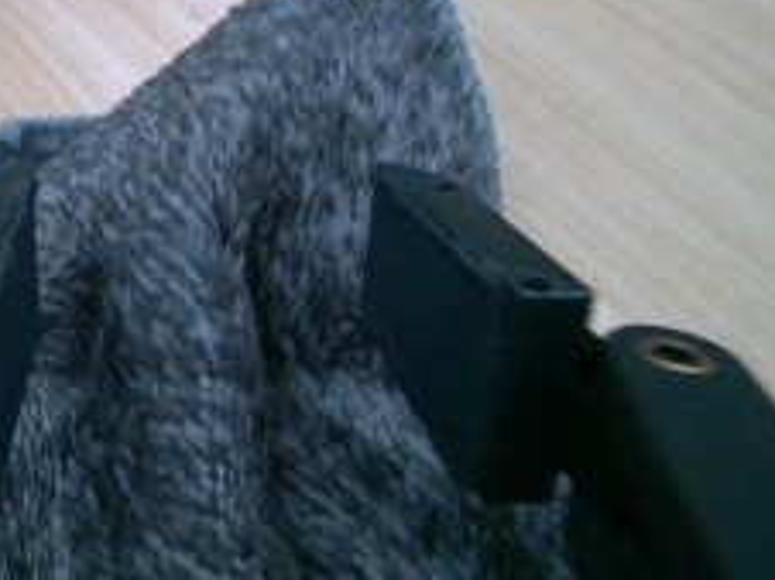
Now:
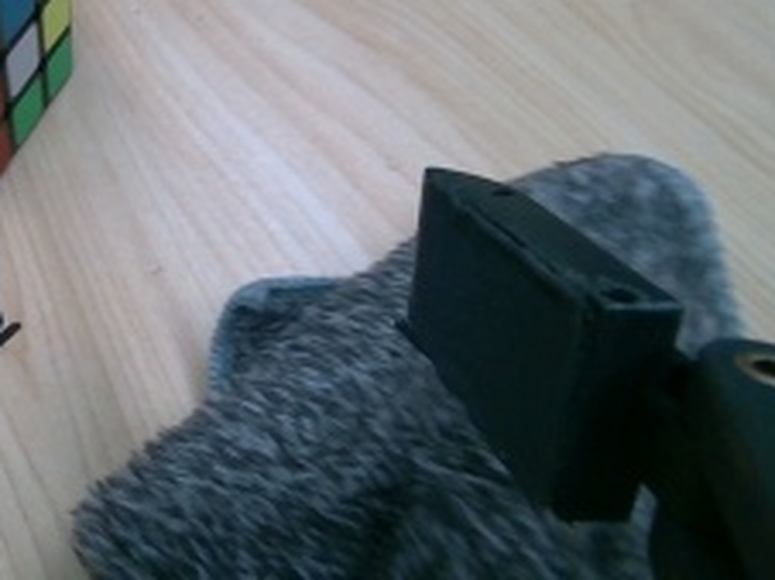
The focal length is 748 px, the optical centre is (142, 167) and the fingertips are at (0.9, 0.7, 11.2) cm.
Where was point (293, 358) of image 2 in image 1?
[42, 178]
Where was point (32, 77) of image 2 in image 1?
out of view
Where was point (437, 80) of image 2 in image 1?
out of view
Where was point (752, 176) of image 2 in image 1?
out of view
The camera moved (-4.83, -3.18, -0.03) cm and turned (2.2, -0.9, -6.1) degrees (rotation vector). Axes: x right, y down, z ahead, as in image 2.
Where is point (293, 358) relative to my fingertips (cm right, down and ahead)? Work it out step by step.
Same point in image 1: (42, 178)
Lens distortion: small
Without the rotation = (42, 178) rotated by (-2.2, 0.9, 6.1) degrees = (52, 197)
Shift in x = 52 - 293 = -241 px
Pixels from centre = 52 - 142 = -90 px
Depth = (focal length · move right - pixels from centre · move ahead) / shift = (748 · (-4.83) - (-90) · (-0.03)) / (-241) = (-3612.84 - 2.7) / (-241) = -3615.54 / (-241) = 15.0 cm
Right of the camera = (x - centre x) · depth / focal length = (293 - 142) · 15.0 / 748 = 3.0 cm
Down from the camera = (y - centre y) · depth / focal length = (358 - 167) · 15.0 / 748 = 3.8 cm
From the fingertips = (right, down, depth) - fingertips = (3.0, 3.8, 15.0) - (0.9, 0.7, 11.2) = (2.1, 3.1, 3.8) cm
Would the fingertips close on that exact spot? no
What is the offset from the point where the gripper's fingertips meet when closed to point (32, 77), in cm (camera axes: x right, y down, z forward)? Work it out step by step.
Same point in image 1: out of view, so can't triangulate
Estimated depth ≈ 19.5 cm
Right of the camera = (x - centre x) · depth / focal length = (32 - 142) · 19.5 / 748 = -2.9 cm
Down from the camera = (y - centre y) · depth / focal length = (77 - 167) · 19.5 / 748 = -2.3 cm
From the fingertips = (right, down, depth) - fingertips = (-2.9, -2.3, 19.5) - (0.9, 0.7, 11.2) = (-3.8, -3.0, 8.3) cm
Would the fingertips close on that exact spot? no
